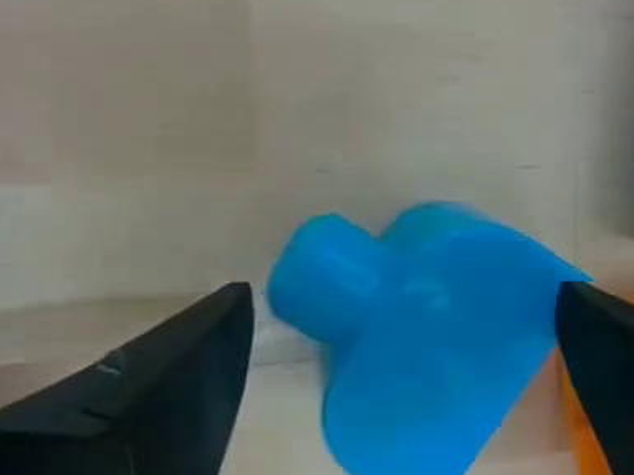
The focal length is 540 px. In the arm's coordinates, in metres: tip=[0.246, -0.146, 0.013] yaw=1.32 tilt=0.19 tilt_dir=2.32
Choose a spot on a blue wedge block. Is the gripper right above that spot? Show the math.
Blue wedge block: pixel (417, 345)
Going straight down, the gripper lands at: (419, 309)
Error right in the picture ≈ 0.000 m
Error up in the picture ≈ -0.007 m
Picture right, in the arm's axes = (cos(yaw), sin(yaw)) = (cos(1.32), sin(1.32)) = (0.248, 0.969)
Picture up, in the arm's axes = (-sin(yaw), cos(yaw)) = (-0.969, 0.248)
Move = error right × picture right + error up × picture up = 0.000 × (0.248, 0.969) + (-0.007) × (-0.969, 0.248) = (0.007, -0.002) m
Goal = tip + move = (0.246, -0.146) + (0.007, -0.002) = (0.253, -0.148) m
Length of the move = √(0.007² + (-0.002)²) = 0.007 m
Lined up (within 0.02 m)? 0.007 < 0.02, so yes
